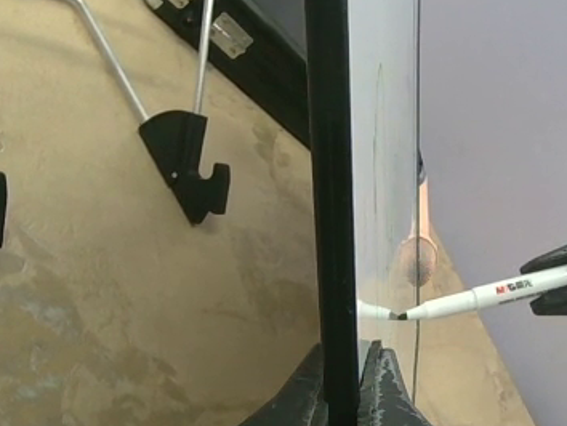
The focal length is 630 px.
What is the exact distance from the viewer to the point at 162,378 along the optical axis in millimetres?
314

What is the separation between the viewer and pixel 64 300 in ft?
0.984

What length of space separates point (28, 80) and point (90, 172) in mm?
58

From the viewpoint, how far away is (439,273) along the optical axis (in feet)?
2.268

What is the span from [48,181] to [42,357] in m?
0.098

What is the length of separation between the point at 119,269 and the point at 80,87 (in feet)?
0.405

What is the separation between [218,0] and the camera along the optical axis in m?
0.496

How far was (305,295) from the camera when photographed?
0.450m

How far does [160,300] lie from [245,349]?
0.061 metres

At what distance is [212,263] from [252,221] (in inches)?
2.67

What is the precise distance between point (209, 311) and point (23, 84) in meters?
0.155

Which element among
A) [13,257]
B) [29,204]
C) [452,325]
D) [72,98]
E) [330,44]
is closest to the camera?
[330,44]

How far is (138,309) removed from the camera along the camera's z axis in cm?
32.8

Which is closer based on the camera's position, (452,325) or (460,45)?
(452,325)

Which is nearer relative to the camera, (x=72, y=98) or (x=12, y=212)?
(x=12, y=212)

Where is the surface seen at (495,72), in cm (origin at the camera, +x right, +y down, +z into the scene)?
(25.5, -16.9, 73.7)

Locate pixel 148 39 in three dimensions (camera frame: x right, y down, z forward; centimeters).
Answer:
(-9.6, -12.5, 48.6)

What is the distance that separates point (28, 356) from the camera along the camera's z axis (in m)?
0.271

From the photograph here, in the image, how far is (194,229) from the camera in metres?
0.399

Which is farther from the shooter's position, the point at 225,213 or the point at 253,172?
the point at 253,172

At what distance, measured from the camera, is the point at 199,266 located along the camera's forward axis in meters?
0.382

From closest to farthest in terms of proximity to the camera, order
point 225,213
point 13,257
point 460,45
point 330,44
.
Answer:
point 330,44 < point 13,257 < point 225,213 < point 460,45

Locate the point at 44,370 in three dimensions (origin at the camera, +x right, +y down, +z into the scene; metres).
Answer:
(-0.098, 0.066, 0.272)
